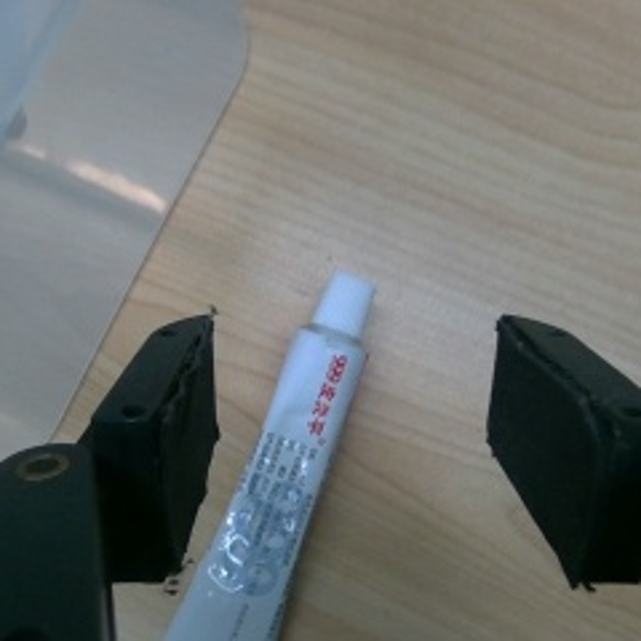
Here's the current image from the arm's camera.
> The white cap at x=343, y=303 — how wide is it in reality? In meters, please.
about 0.013 m
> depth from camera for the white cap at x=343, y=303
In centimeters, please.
about 16.4 cm
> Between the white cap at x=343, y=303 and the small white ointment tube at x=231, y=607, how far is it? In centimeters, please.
about 8.5 cm
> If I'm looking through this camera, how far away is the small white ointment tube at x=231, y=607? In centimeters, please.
about 14.7 cm
